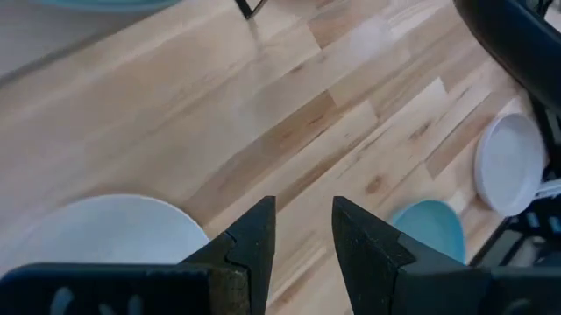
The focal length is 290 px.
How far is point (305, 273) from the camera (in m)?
0.36
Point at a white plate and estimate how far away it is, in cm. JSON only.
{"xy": [511, 154], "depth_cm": 53.9}
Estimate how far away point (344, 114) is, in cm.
37.7
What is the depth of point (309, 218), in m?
0.36
